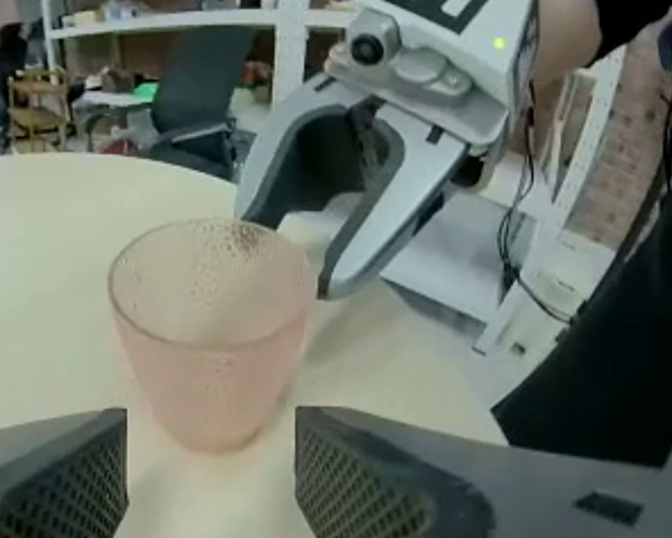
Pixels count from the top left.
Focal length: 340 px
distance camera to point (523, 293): 125.4 cm
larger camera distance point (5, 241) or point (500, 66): Point (5, 241)
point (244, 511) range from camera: 14.4 cm
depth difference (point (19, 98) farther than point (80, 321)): 147.9 cm
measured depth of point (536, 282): 121.4 cm
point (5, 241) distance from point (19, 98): 279.2 cm
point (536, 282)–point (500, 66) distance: 125.4 cm
